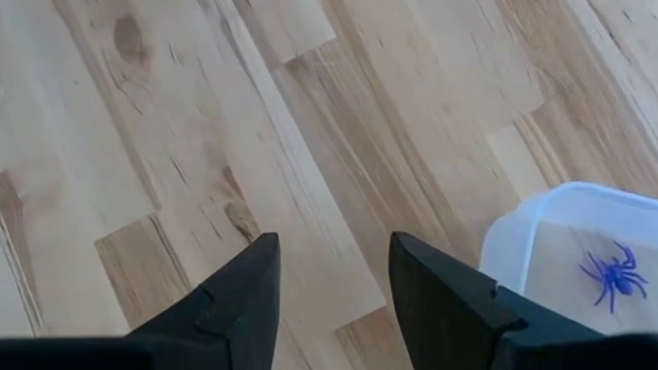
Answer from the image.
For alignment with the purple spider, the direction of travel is right.
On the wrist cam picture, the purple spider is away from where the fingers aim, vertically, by 7 centimeters down.
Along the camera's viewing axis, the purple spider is 21 centimeters out.
